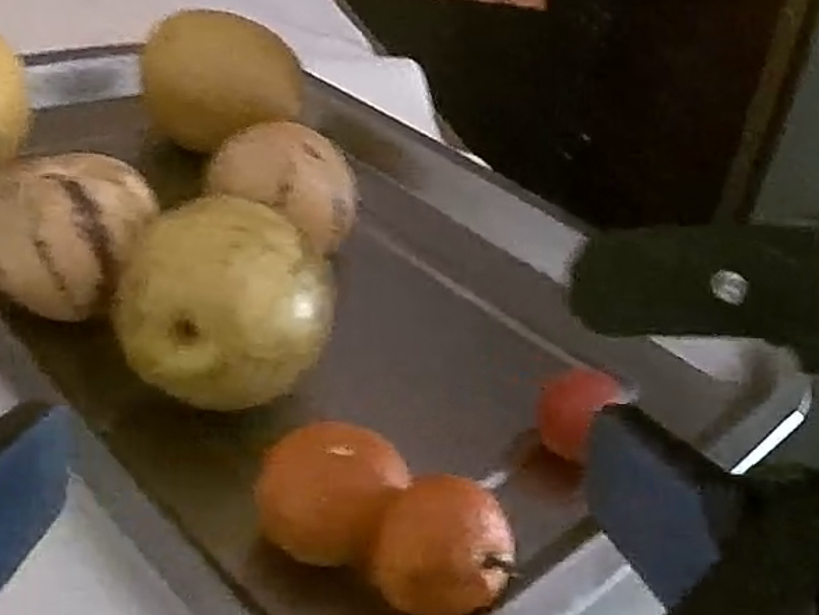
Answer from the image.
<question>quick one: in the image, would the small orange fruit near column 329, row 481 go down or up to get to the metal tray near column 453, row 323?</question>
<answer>Up</answer>
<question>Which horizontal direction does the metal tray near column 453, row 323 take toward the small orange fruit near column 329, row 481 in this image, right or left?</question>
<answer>Left</answer>
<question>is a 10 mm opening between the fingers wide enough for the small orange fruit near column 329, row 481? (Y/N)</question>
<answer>N</answer>
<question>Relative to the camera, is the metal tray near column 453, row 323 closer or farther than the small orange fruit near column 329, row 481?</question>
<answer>Farther</answer>
